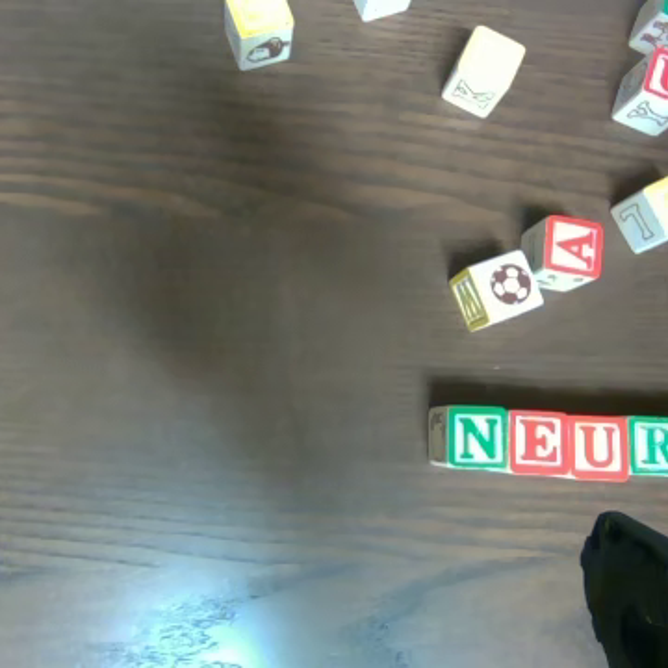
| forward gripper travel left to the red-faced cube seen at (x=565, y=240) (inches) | 8.8 |
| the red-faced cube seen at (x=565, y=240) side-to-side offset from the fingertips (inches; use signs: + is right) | 5.6 |
